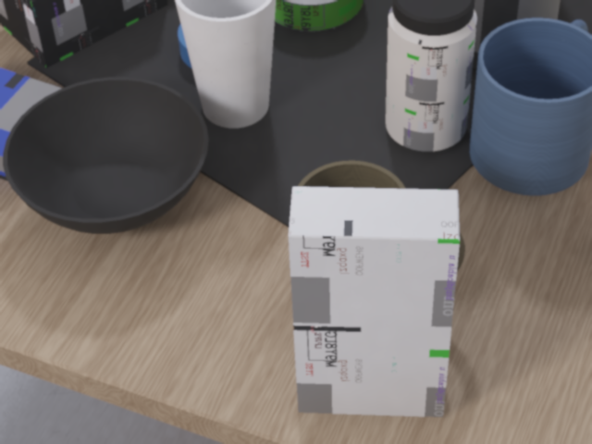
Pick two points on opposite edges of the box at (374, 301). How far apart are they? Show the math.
Actual size ≈ 9.0 cm
Edges: (293, 300), (454, 303)
Apparent size = √((454 − 293)² + (303 − 300)²) = 161 px
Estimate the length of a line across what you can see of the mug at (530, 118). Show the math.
Actual size ≈ 12.4 cm
Edges: (530, 18), (530, 194)
Apparent size = 194 − 18 = 176 px
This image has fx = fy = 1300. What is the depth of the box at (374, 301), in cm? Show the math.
Depth = focal length × actual size / apparent size = 1300 × 9.0 / 161 = 72.7 cm
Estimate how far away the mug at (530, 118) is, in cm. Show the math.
Depth = focal length × actual size / apparent size = 1300 × 12.4 / 176 = 91.6 cm
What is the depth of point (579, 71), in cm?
92.7
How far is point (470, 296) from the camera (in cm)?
87.0
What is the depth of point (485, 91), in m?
0.886
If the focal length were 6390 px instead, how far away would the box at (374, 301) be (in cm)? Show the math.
Depth = focal length × actual size / apparent size = 6390 × 9.0 / 161 = 357.2 cm
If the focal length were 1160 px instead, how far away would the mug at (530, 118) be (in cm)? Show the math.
Depth = focal length × actual size / apparent size = 1160 × 12.4 / 176 = 81.7 cm
